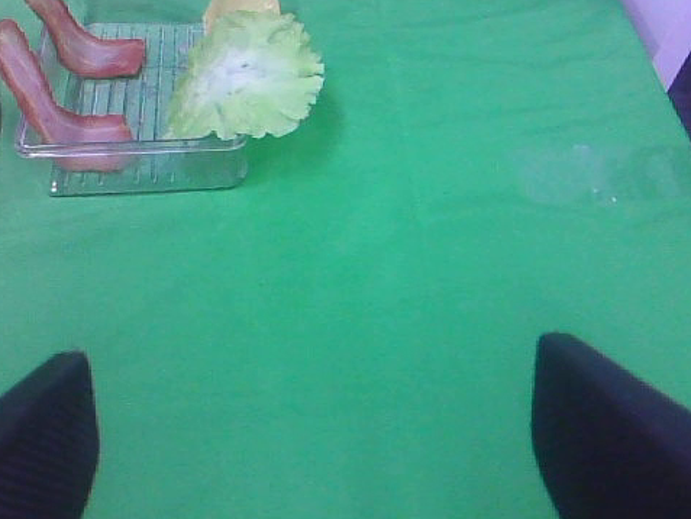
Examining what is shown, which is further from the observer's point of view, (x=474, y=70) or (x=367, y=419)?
(x=474, y=70)

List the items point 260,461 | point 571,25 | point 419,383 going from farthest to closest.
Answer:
1. point 571,25
2. point 419,383
3. point 260,461

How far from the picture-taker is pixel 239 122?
0.413m

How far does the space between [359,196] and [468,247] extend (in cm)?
7.4

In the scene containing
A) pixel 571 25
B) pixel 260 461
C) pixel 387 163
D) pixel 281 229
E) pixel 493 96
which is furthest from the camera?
pixel 571 25

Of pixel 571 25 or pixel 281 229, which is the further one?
pixel 571 25

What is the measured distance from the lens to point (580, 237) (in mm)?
452

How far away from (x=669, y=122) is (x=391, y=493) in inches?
13.24

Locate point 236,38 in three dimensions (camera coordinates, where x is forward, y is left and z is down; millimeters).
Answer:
(452, 70, -142)

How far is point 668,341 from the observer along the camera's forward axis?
1.360 ft

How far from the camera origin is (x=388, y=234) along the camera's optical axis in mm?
442

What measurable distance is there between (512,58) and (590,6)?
10.3 cm

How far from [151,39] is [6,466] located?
1.613 ft

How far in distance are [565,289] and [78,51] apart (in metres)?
0.362

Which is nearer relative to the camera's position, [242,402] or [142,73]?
[242,402]

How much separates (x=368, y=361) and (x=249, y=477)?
0.085m

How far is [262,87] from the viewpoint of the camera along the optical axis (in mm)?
431

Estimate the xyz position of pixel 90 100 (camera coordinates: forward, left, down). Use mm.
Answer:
(485, 176, -109)

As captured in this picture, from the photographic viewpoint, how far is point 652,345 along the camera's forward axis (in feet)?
1.351

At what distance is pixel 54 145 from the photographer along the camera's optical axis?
411 millimetres

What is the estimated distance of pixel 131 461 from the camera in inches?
13.76

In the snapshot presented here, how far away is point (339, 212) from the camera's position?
0.448 meters

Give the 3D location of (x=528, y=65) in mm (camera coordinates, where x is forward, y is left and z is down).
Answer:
(545, -137, -146)
